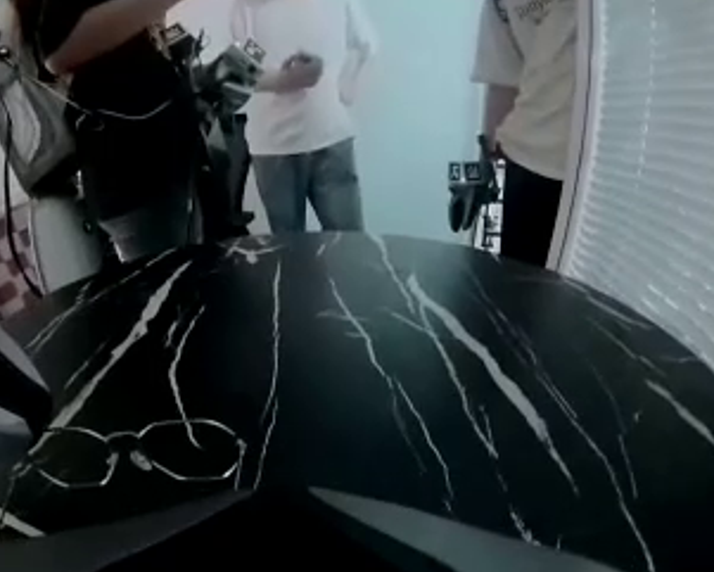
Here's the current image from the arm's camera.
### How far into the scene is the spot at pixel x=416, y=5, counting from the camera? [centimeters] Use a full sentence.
Seen from the camera, the spot at pixel x=416, y=5 lies at a depth of 129.4 centimeters.

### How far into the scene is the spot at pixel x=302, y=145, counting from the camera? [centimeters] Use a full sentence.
Seen from the camera, the spot at pixel x=302, y=145 lies at a depth of 110.4 centimeters.

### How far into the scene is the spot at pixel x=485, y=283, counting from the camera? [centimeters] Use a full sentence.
Seen from the camera, the spot at pixel x=485, y=283 lies at a depth of 44.3 centimeters.

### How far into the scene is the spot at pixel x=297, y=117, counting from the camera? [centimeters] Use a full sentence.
Seen from the camera, the spot at pixel x=297, y=117 lies at a depth of 106.7 centimeters.

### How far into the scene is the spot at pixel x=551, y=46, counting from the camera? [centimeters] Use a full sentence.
Seen from the camera, the spot at pixel x=551, y=46 lies at a depth of 68.1 centimeters.

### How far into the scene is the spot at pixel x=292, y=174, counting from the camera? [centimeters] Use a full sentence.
Seen from the camera, the spot at pixel x=292, y=174 lies at a depth of 114.6 centimeters.

